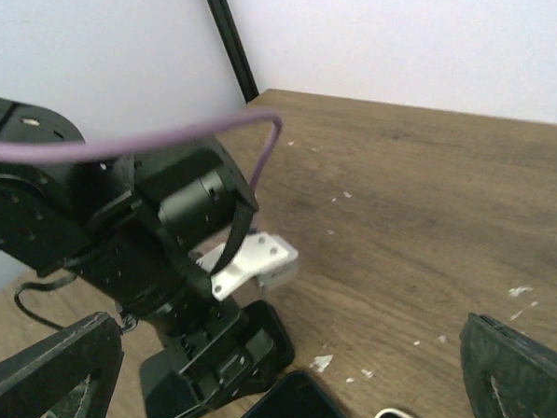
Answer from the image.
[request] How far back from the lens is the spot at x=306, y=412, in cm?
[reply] 30.8 centimetres from the camera.
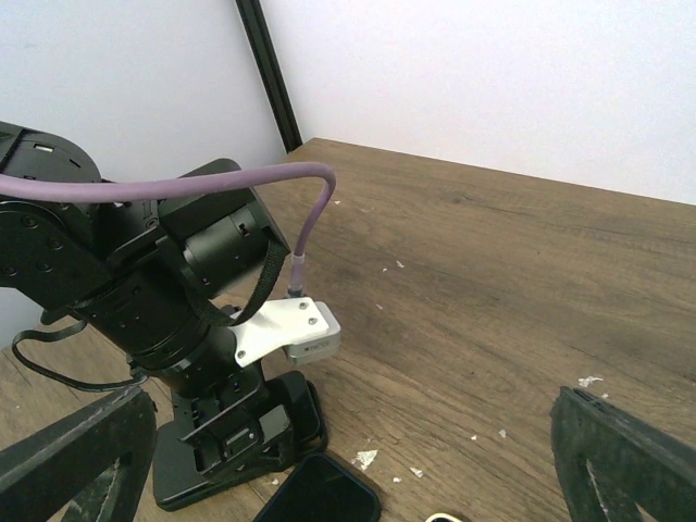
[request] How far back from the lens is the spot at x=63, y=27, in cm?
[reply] 55.9 centimetres from the camera.
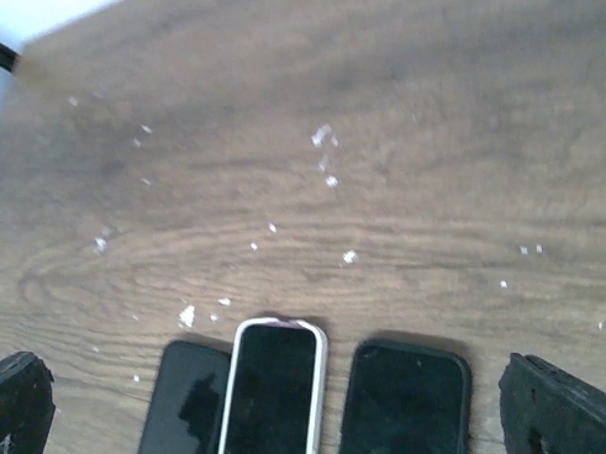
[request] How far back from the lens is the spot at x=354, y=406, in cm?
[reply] 32.2 centimetres from the camera.
